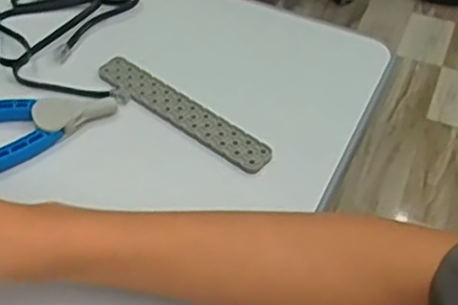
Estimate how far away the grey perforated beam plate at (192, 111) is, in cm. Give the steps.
Edge pixels: (103, 64), (266, 164)
Physical size ≈ 13.9 cm
Size in the image = √((266 − 103)² + (164 − 64)²) = 191 px
Focal length ≈ 670 px
Distance from the camera = focal length × physical size ÷ size in the image = 670 × 13.9 ÷ 191 = 48.8 cm
